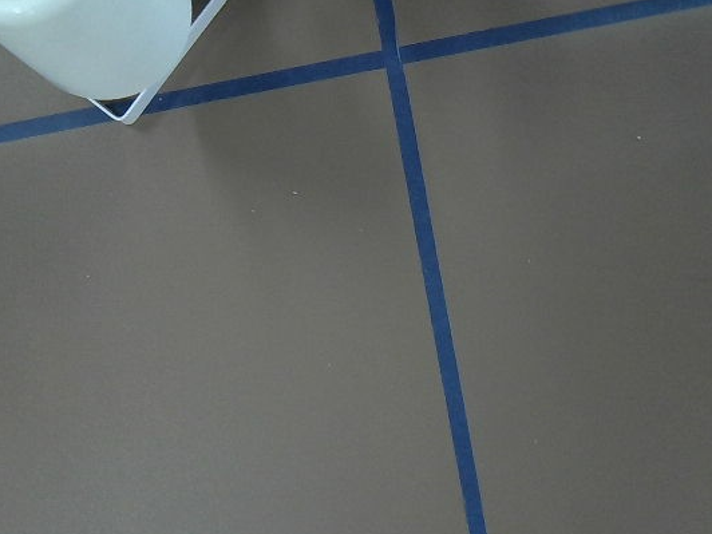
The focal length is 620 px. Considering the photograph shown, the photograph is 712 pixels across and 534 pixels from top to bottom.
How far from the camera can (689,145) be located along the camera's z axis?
35.0cm

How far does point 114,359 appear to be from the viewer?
0.357 m

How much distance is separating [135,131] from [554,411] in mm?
286

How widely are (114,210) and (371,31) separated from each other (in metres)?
0.177

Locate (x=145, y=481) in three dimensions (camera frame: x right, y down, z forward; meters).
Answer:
(-0.123, 0.125, 0.361)

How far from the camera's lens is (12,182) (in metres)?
0.350

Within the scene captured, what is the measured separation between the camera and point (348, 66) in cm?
34.7

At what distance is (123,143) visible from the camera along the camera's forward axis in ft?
1.146

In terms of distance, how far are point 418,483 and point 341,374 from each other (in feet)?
0.253

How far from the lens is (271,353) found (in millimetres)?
357

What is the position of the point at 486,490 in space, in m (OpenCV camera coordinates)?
(0.075, 0.129, 0.362)

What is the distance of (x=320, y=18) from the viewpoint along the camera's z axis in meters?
0.345

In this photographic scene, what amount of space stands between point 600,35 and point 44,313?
35.1cm

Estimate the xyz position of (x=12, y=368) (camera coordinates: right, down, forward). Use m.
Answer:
(-0.200, 0.059, 0.357)

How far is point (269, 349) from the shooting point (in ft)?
1.171

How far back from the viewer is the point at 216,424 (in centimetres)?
35.9

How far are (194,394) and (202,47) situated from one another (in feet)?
0.648

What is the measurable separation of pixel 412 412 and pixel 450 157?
0.147m
